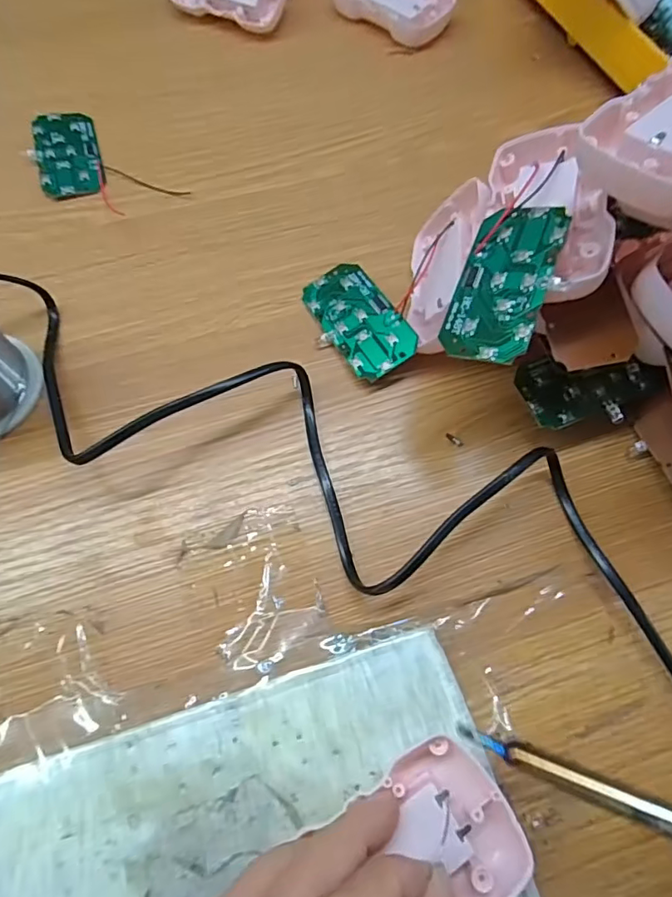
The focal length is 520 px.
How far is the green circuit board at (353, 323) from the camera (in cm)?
28.2
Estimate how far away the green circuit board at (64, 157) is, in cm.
33.3
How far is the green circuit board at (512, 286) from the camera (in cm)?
21.9
